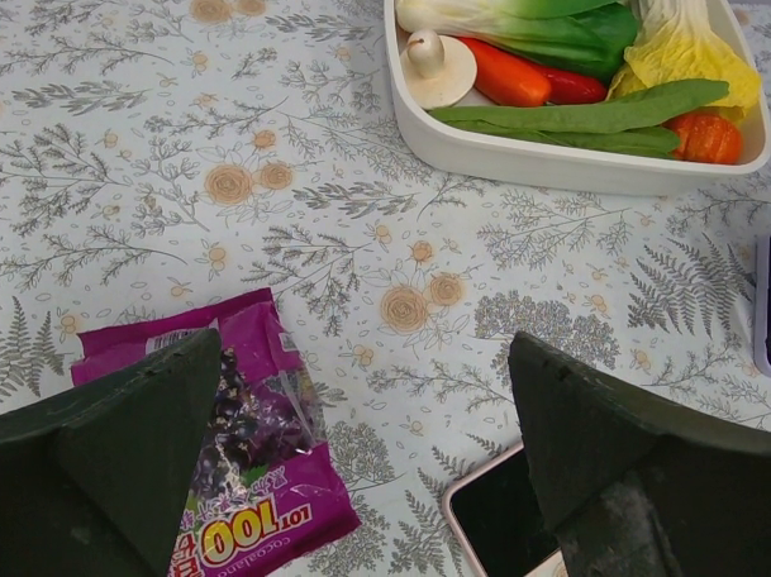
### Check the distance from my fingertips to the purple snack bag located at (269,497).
About 6.6 inches from the purple snack bag.

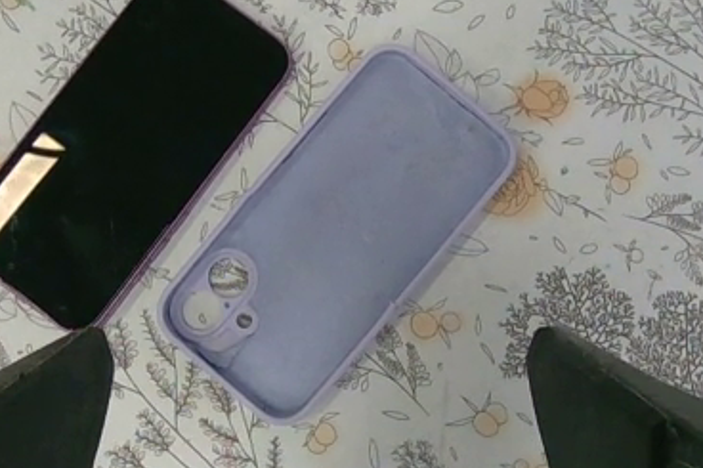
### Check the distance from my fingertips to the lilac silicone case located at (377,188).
About 6.5 inches from the lilac silicone case.

